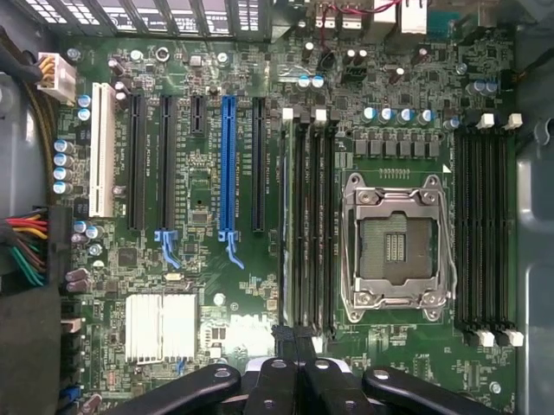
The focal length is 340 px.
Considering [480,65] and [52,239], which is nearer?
[52,239]

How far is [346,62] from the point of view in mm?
236

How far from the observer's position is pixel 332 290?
0.765ft

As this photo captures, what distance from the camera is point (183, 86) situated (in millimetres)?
234

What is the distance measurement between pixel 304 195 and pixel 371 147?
0.188ft

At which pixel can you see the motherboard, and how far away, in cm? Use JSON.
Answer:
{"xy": [260, 259], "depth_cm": 23.3}

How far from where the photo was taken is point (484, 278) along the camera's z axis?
0.240 meters

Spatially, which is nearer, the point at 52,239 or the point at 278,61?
the point at 52,239

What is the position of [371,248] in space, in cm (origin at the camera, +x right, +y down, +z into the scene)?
(6.6, 2.6, 23.5)

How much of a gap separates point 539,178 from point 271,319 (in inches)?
8.21

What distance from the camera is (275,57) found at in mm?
238

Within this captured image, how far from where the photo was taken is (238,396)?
0.317 ft

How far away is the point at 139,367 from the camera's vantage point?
0.227m

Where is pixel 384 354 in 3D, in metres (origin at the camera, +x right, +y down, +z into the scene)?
(0.076, 0.100, 0.237)

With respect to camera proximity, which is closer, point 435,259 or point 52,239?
point 52,239

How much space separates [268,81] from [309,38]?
4.3 centimetres

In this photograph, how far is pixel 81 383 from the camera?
0.225 meters

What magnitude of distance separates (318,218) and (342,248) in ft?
0.088
